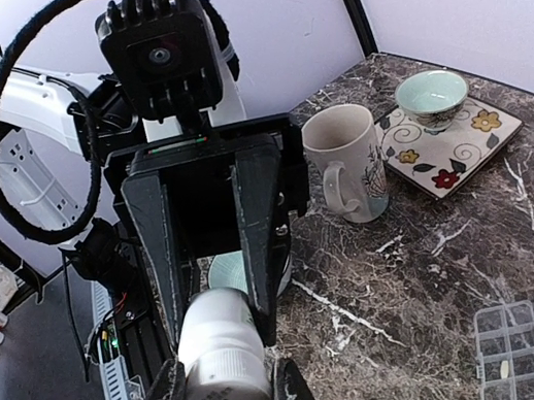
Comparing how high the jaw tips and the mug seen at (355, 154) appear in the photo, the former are lower.
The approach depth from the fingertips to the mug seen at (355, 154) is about 29.3 centimetres.
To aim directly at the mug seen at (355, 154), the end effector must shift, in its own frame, down.
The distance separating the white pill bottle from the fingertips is 1.0 centimetres.
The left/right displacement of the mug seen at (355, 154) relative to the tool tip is 13.9 centimetres right.
